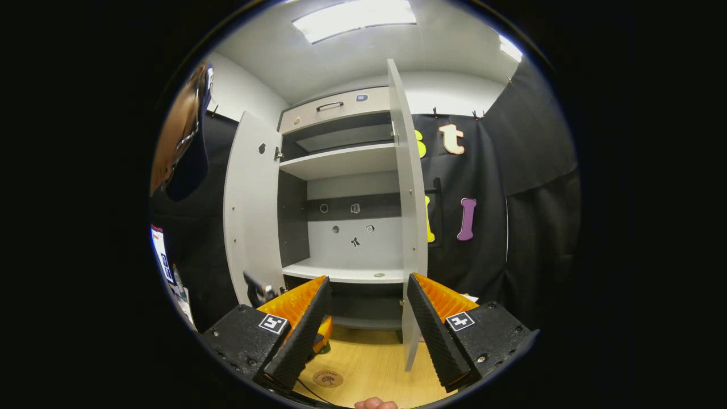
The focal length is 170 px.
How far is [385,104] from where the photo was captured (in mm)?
459

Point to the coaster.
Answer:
[328, 378]

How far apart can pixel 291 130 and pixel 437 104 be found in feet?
3.52

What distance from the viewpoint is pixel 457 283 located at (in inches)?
36.15

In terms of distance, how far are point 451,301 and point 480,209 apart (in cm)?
103.8

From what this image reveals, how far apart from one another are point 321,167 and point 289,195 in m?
0.20

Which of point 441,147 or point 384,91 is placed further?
point 441,147

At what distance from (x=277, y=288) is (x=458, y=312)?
0.63 metres

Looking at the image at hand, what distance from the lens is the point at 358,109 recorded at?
0.48 metres

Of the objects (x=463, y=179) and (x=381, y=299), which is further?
(x=463, y=179)

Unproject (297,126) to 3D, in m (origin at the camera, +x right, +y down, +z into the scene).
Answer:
(-0.264, -0.416, 0.550)

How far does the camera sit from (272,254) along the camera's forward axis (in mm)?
540

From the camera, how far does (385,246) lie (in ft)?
2.42

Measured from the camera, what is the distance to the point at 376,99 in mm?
466

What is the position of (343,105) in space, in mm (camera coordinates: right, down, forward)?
(-77, -478, 499)

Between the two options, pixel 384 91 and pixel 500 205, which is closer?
pixel 384 91

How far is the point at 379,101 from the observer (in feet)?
1.52

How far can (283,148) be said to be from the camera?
1.952ft
